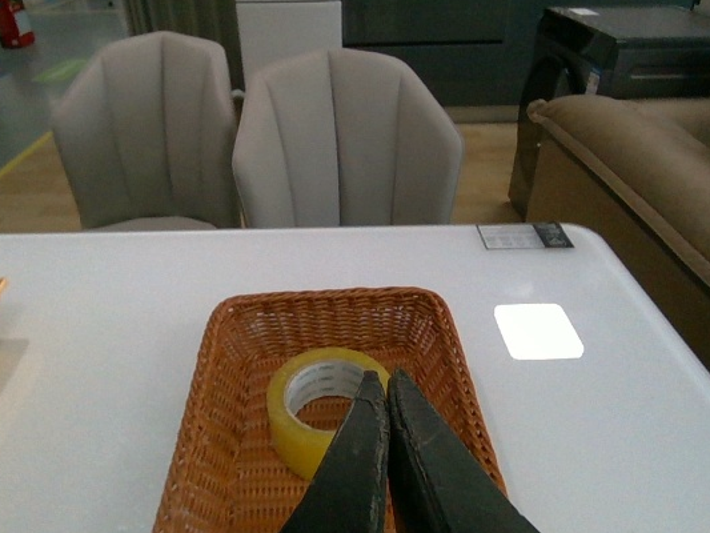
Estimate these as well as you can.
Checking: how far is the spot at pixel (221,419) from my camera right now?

I'd estimate 45.5 cm.

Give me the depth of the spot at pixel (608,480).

Looks like 47.2 cm.

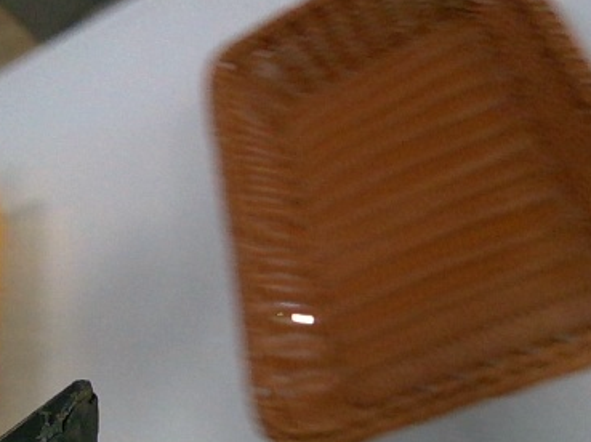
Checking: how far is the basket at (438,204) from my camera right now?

I'd estimate 42.0 cm.

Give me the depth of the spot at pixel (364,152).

Looks like 46.7 cm.

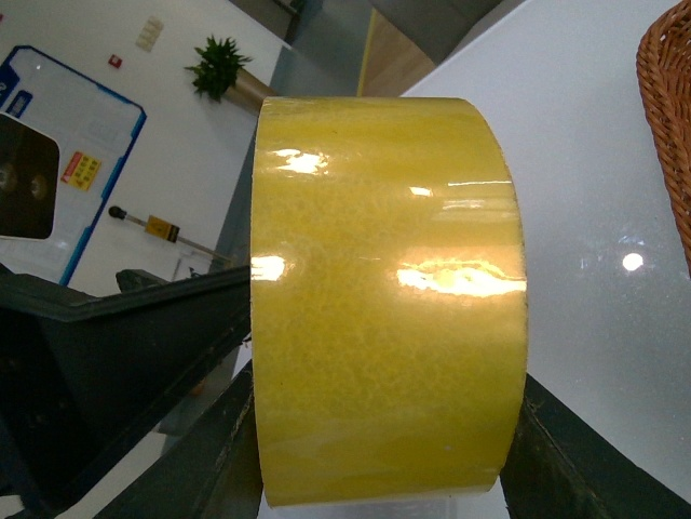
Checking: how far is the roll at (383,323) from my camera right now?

I'd estimate 7.3 cm.

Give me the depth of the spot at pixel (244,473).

Looks like 7.2 cm.

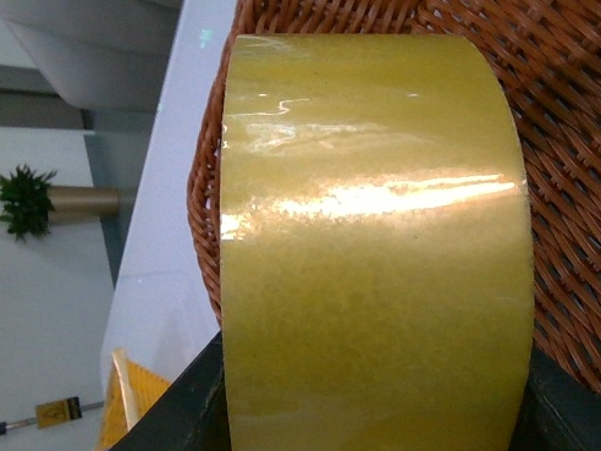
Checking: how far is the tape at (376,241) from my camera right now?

I'd estimate 7.2 cm.

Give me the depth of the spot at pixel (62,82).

Looks like 102.9 cm.

